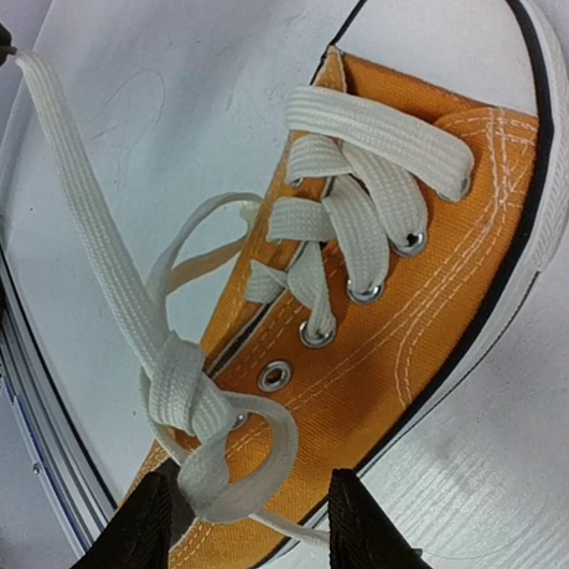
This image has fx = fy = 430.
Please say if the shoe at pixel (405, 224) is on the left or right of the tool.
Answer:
Easy: right.
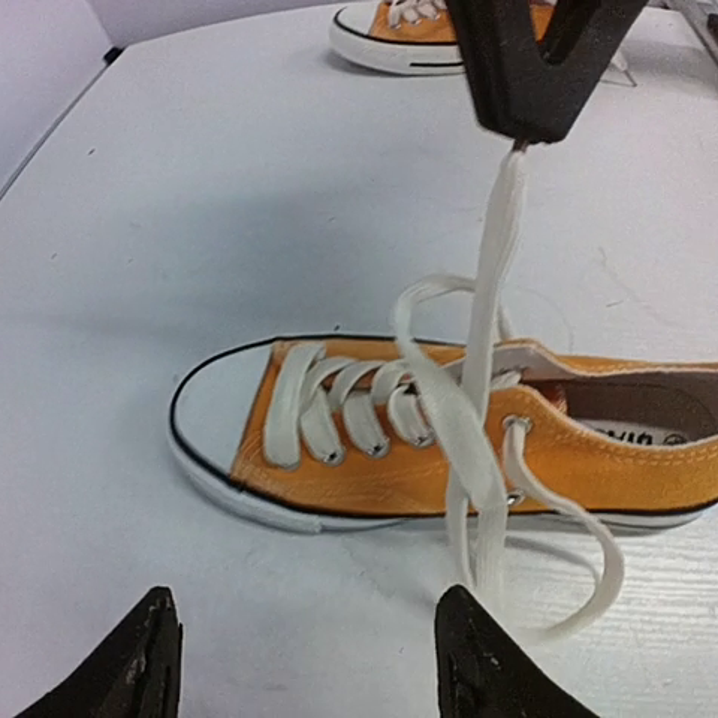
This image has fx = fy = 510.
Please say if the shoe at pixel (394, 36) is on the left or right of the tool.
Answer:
Easy: right.
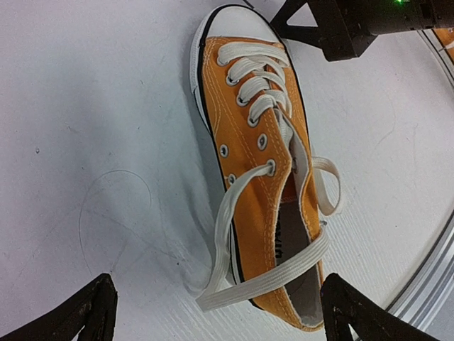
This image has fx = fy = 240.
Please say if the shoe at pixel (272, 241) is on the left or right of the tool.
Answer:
Easy: right.
